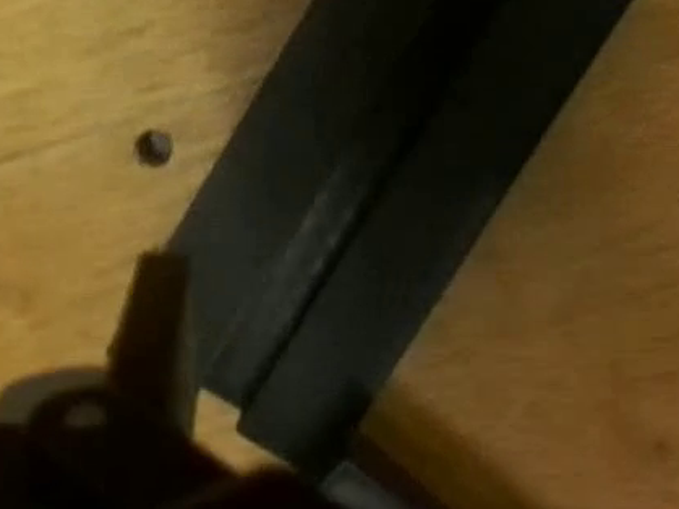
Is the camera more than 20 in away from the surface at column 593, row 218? no
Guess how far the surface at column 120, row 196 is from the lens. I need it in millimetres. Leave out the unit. 304
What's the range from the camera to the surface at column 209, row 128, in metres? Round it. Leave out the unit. 0.30
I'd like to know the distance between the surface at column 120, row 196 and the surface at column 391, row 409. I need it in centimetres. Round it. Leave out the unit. 9
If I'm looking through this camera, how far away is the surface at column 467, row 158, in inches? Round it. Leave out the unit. 11
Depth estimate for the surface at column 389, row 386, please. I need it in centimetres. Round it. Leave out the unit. 31
